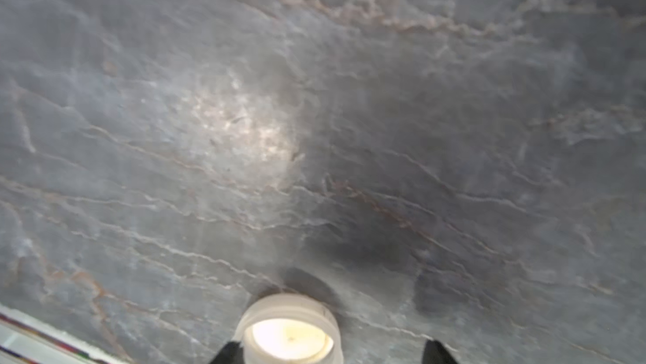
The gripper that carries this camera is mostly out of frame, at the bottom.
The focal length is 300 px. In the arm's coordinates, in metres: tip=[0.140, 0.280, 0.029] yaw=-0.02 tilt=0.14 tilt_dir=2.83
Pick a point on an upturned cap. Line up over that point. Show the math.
Upturned cap: at (290, 347)
Where the gripper would land: (338, 317)
Gap right in the picture: about -0.021 m
Gap up in the picture: about -0.018 m
Picture right, in the arm's axes = (cos(yaw), sin(yaw)) = (cos(-0.02), sin(-0.02)) = (1.000, -0.020)
Picture up, in the arm's axes = (-sin(yaw), cos(yaw)) = (0.020, 1.000)
Move = gap right * picture right + gap up * picture up = -0.021 * (1.000, -0.020) + (-0.018) * (0.020, 1.000) = (-0.021, -0.018) m
Target = tip + move = (0.140, 0.280) + (-0.021, -0.018) = (0.119, 0.262) m
Length of the move = sqrt((-0.021)^2 + (-0.018)^2) = 0.028 m
Lined up before the move (within 0.02 m)? 0.028 >= 0.02, so no
